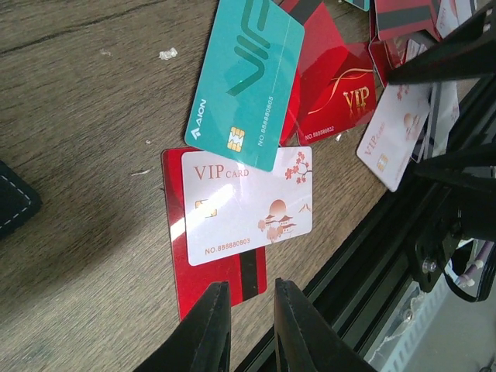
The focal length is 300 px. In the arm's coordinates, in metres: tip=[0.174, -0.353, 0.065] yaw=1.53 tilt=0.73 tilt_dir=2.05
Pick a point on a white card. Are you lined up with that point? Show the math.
White card: pixel (244, 203)
Spot straight below the gripper: (177, 255)
Error right in the picture ≈ 0.037 m
Error up in the picture ≈ 0.021 m
Picture right, in the arm's axes = (cos(yaw), sin(yaw)) = (cos(1.53), sin(1.53)) = (0.041, 0.999)
Picture up, in the arm's axes = (-sin(yaw), cos(yaw)) = (-0.999, 0.041)
Move = error right × picture right + error up × picture up = 0.037 × (0.041, 0.999) + 0.021 × (-0.999, 0.041) = (-0.019, 0.038) m
New position = tip + move = (0.174, -0.353) + (-0.019, 0.038) = (0.155, -0.315) m
Distance to move = √((-0.019)² + 0.038²) = 0.042 m
Lined up (within 0.02 m)? 0.042 ≥ 0.02, so no
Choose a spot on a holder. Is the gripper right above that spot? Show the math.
Holder: pixel (14, 198)
Spot straight below the gripper: (177, 255)
Error right in the picture ≈ -0.058 m
Error up in the picture ≈ 0.032 m
Picture right, in the arm's axes = (cos(yaw), sin(yaw)) = (cos(1.53), sin(1.53)) = (0.041, 0.999)
Picture up, in the arm's axes = (-sin(yaw), cos(yaw)) = (-0.999, 0.041)
Move = error right × picture right + error up × picture up = -0.058 × (0.041, 0.999) + 0.032 × (-0.999, 0.041) = (-0.034, -0.057) m
New position = tip + move = (0.174, -0.353) + (-0.034, -0.057) = (0.140, -0.410) m
Distance to move = √((-0.034)² + (-0.057)²) = 0.066 m
Lined up (within 0.02 m)? 0.066 ≥ 0.02, so no
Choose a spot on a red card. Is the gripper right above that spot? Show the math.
Red card: pixel (220, 271)
Spot straight below the gripper: (177, 255)
Error right in the picture ≈ 0.024 m
Error up in the picture ≈ -0.013 m
Picture right, in the arm's axes = (cos(yaw), sin(yaw)) = (cos(1.53), sin(1.53)) = (0.041, 0.999)
Picture up, in the arm's axes = (-sin(yaw), cos(yaw)) = (-0.999, 0.041)
Move = error right × picture right + error up × picture up = 0.024 × (0.041, 0.999) + (-0.013) × (-0.999, 0.041) = (0.014, 0.023) m
New position = tip + move = (0.174, -0.353) + (0.014, 0.023) = (0.188, -0.330) m
Distance to move = √(0.014² + 0.023²) = 0.027 m
Lined up (within 0.02 m)? 0.027 ≥ 0.02, so no
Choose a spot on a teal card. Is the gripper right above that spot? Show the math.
Teal card: pixel (248, 77)
Spot straight below the gripper: (177, 255)
Error right in the picture ≈ 0.039 m
Error up in the picture ≈ 0.085 m
Picture right, in the arm's axes = (cos(yaw), sin(yaw)) = (cos(1.53), sin(1.53)) = (0.041, 0.999)
Picture up, in the arm's axes = (-sin(yaw), cos(yaw)) = (-0.999, 0.041)
Move = error right × picture right + error up × picture up = 0.039 × (0.041, 0.999) + 0.085 × (-0.999, 0.041) = (-0.083, 0.042) m
New position = tip + move = (0.174, -0.353) + (-0.083, 0.042) = (0.091, -0.311) m
Distance to move = √((-0.083)² + 0.042²) = 0.093 m
Lined up (within 0.02 m)? 0.093 ≥ 0.02, so no
